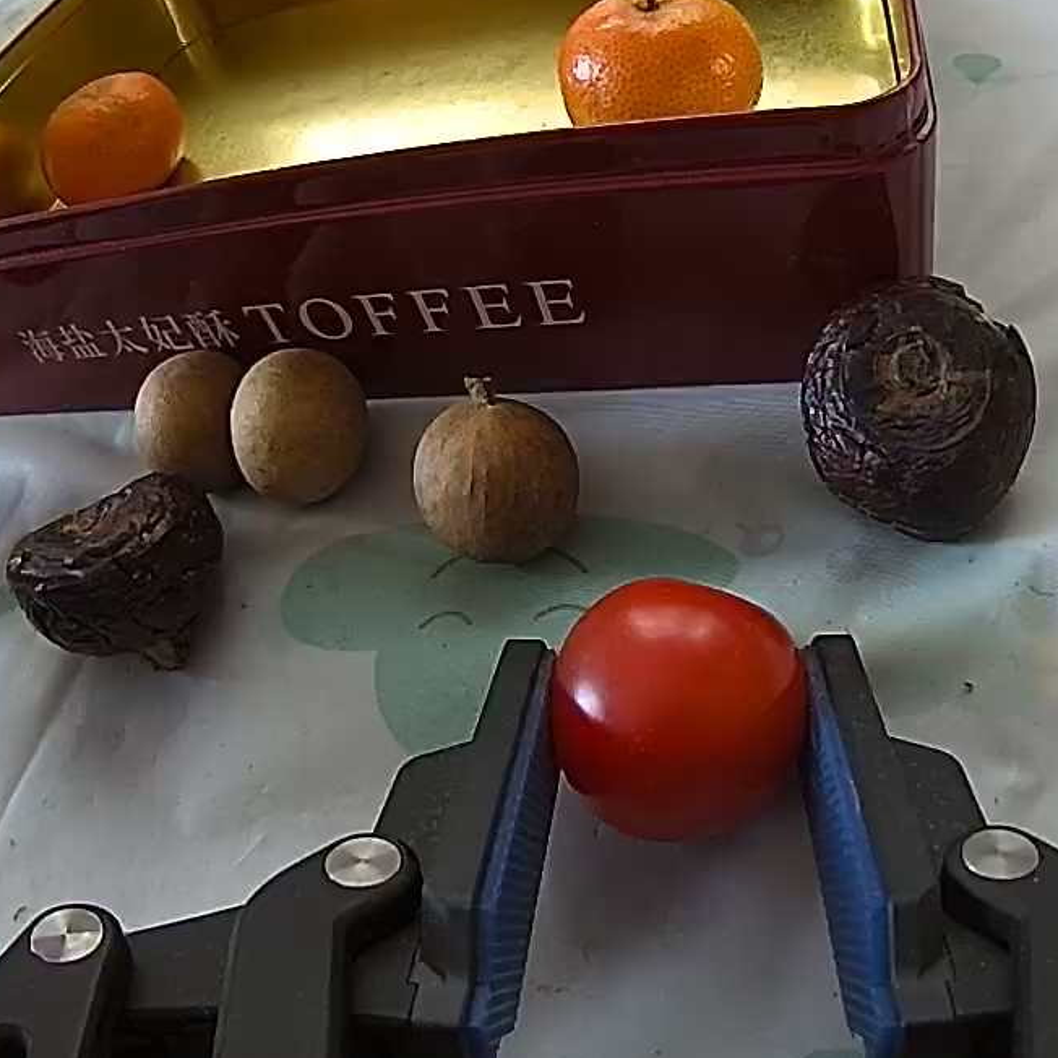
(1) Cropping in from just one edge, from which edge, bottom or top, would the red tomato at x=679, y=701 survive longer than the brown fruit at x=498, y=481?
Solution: top
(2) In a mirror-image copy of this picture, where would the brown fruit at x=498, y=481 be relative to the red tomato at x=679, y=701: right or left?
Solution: right
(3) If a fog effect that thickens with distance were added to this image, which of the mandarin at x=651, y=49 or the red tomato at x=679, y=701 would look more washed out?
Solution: the mandarin
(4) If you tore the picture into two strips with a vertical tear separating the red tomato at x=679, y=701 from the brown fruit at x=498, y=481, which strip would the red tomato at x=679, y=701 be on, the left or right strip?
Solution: right
